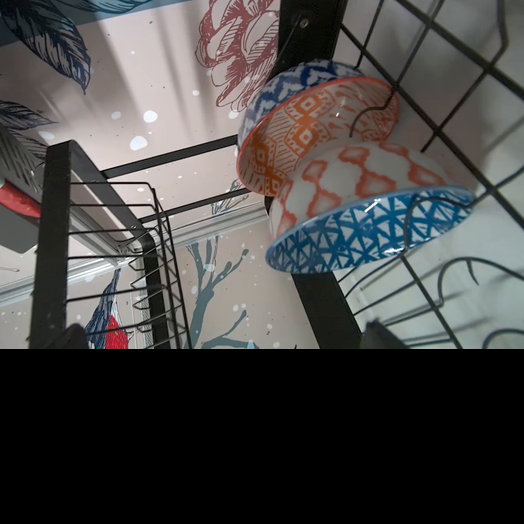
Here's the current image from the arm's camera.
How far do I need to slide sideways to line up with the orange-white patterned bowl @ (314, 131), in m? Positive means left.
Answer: -0.083
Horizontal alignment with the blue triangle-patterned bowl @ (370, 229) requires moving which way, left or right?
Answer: right
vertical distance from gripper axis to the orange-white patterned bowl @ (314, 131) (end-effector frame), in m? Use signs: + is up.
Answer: +0.010
